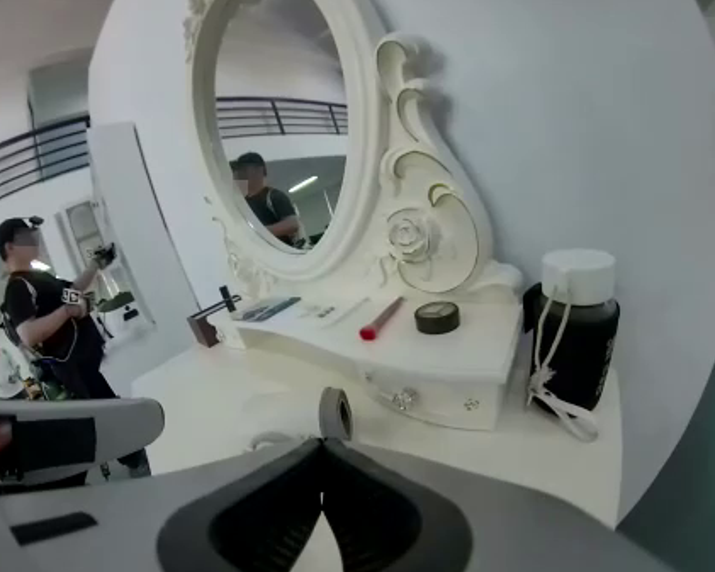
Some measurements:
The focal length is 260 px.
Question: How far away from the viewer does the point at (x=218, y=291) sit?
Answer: About 37.6 inches

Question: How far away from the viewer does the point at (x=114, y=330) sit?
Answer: About 69.4 inches

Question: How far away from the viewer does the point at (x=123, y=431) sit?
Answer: About 2.8 inches

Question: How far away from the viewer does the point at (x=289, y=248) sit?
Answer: About 21.2 inches

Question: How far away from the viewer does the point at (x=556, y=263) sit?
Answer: About 7.9 inches

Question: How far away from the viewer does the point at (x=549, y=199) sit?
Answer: About 10.2 inches

